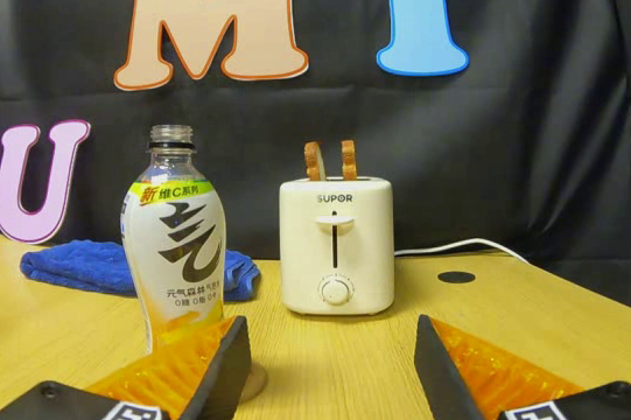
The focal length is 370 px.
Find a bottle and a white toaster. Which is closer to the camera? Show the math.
Bottle: pixel (169, 207), depth ≈ 17.7 cm
White toaster: pixel (335, 209), depth ≈ 38.7 cm
Comparison: 17.7 < 38.7
Closer to the camera: bottle
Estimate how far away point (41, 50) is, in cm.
59.5
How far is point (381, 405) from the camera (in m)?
0.214
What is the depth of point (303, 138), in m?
0.640
